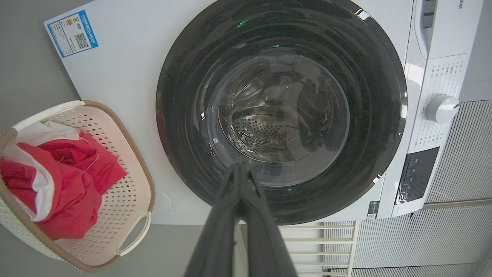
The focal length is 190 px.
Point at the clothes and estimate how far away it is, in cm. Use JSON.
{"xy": [69, 184], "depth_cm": 26.2}
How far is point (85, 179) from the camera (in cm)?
28.9
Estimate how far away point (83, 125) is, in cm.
36.9
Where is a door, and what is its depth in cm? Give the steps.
Pixel: (184, 99)
Opposite edges: (156, 112), (400, 112)
Size in the image = 400 - 156 = 244 px
True size ~ 42.8 cm
Distance from the camera = focal length * true size / size in the image = 190 * 42.8 / 244 = 33.3 cm
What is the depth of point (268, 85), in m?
0.384
